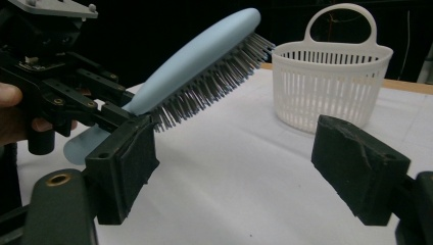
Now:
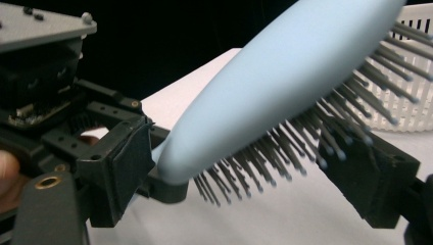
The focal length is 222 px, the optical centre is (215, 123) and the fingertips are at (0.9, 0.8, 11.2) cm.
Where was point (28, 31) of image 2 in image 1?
[53, 5]
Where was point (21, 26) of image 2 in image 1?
[50, 1]
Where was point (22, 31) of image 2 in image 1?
[50, 4]
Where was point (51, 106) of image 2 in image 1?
[51, 63]
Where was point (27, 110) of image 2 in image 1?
[33, 60]
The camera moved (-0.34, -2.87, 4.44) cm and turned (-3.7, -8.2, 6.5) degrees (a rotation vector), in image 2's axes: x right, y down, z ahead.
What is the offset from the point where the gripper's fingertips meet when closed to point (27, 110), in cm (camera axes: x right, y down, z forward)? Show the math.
Same point in image 1: (33, 60)
Lens distortion: small
With the camera's turn undone = (33, 60) rotated by (3.7, 8.2, -6.5) degrees = (72, 69)
Shift in x = 72 - 27 = 45 px
Pixels from centre = 72 - 215 = -143 px
Depth = (focal length * move right - pixels from centre * move ahead) / shift = (222 * (-0.34) - (-143) * 4.44) / 45 = (-75.48 - (-634.92)) / 45 = 559.44 / 45 = 12.4 cm
Right of the camera = (x - centre x) * depth / focal length = (27 - 215) * 12.4 / 222 = -10.5 cm
Down from the camera = (y - centre y) * depth / focal length = (110 - 123) * 12.4 / 222 = -0.7 cm
From the fingertips = (right, down, depth) - fingertips = (-10.5, -0.7, 12.4) - (0.9, 0.8, 11.2) = (-11.4, -1.5, 1.2) cm
Between the fingers? no
